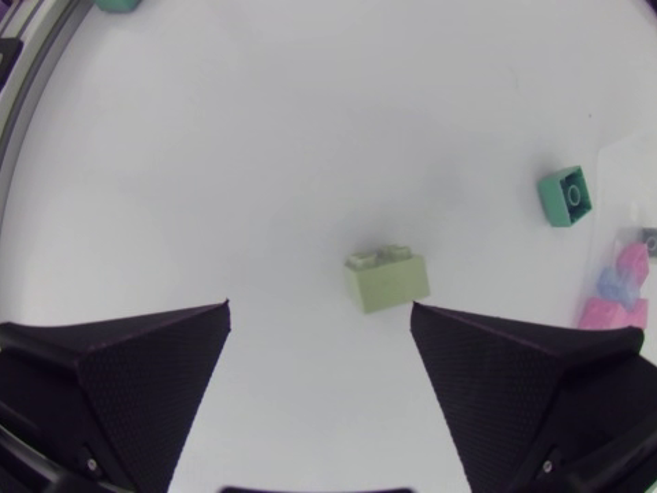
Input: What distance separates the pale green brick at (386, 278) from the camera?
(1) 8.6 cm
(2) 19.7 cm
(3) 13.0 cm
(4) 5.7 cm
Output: 3
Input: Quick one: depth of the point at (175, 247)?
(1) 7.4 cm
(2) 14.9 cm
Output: 2
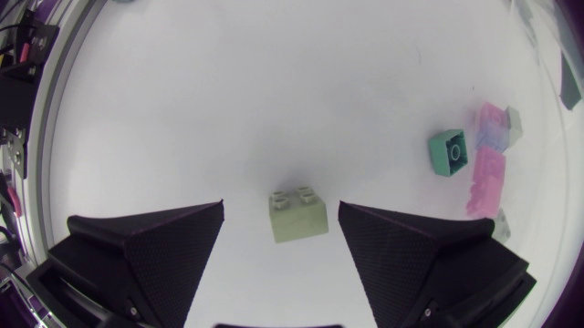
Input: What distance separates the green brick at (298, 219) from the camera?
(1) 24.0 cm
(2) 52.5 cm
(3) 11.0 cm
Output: 3
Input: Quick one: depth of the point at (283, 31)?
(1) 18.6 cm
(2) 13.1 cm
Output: 2
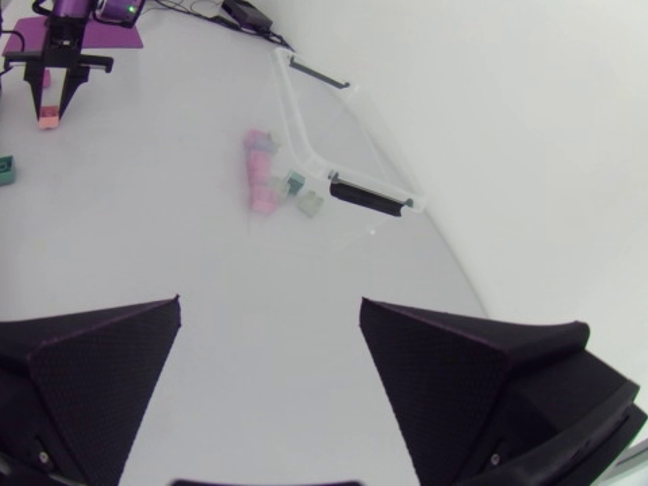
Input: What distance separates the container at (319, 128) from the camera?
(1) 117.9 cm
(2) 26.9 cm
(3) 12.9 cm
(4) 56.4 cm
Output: 4
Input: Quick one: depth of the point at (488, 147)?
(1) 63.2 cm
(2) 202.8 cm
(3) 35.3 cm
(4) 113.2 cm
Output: 1
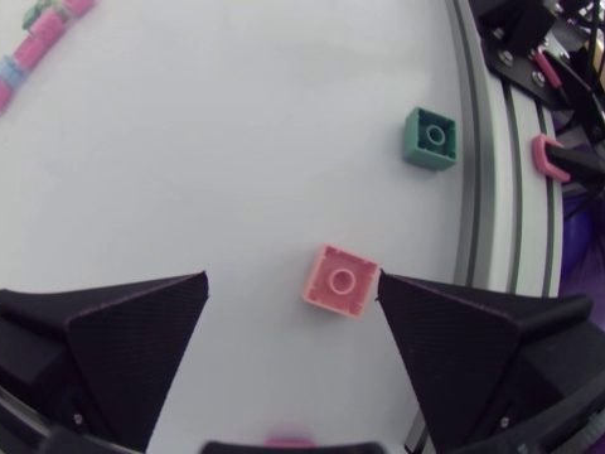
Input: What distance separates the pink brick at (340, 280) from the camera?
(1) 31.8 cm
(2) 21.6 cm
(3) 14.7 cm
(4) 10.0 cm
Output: 3
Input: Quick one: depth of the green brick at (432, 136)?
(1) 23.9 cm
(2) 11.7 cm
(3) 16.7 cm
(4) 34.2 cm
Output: 3
